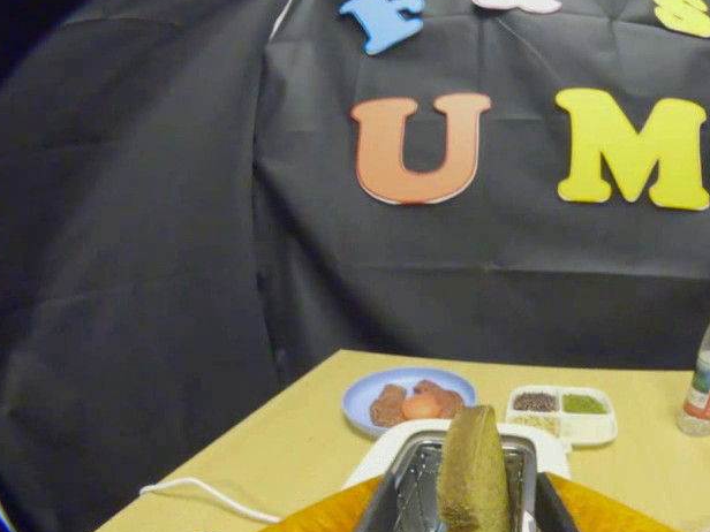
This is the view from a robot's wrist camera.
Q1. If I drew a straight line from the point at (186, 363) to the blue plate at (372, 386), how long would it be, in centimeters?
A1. approx. 41.8 cm

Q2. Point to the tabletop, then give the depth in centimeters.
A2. (677, 468), 24.4 cm

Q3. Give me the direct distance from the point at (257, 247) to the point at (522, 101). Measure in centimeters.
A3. approx. 71.5 cm

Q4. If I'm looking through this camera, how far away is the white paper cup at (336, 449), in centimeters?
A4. I can't spot any white paper cup.

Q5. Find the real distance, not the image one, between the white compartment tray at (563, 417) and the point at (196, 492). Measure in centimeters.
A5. approx. 51.2 cm

